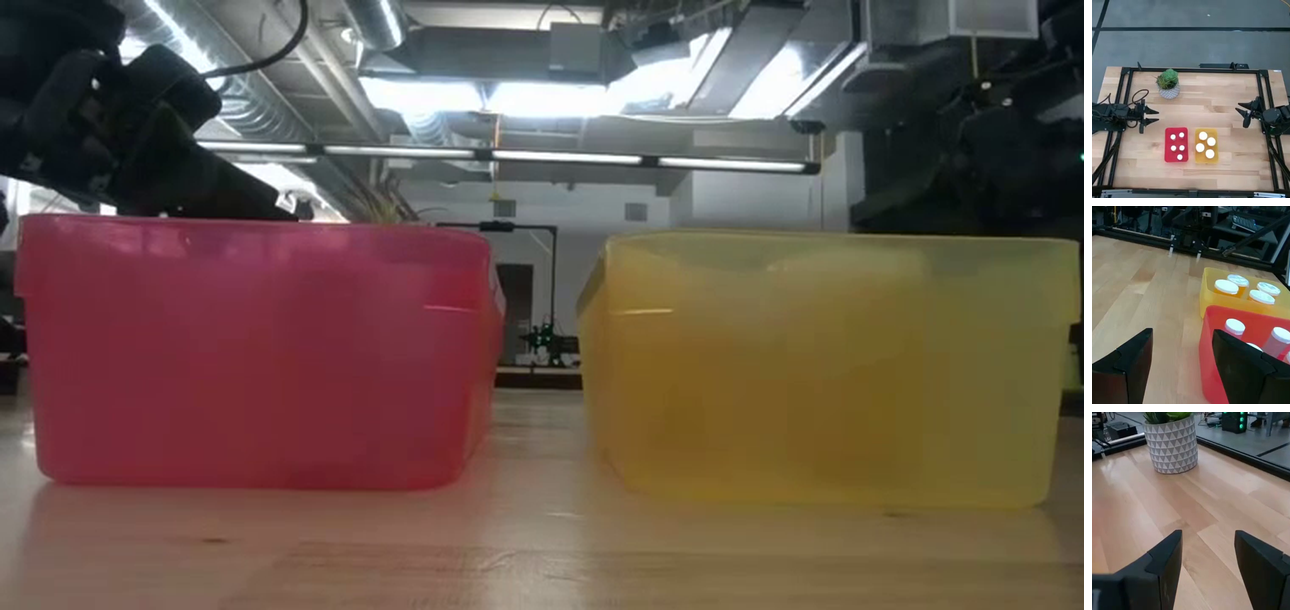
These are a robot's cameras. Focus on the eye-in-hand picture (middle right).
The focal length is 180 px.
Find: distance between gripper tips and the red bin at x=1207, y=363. about 126 millimeters
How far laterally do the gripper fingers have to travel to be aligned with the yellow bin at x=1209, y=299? right 66 millimeters
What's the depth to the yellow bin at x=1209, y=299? about 320 millimeters
